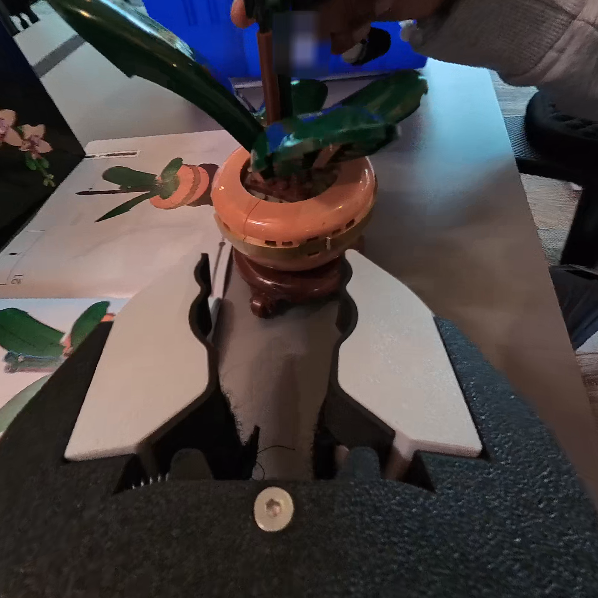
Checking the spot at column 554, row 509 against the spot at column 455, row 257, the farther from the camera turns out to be the spot at column 455, row 257.
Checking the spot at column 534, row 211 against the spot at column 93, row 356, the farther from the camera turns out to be the spot at column 534, row 211.
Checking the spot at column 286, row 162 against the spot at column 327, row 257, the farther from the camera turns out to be the spot at column 327, row 257.
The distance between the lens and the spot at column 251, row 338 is 19.1 cm.
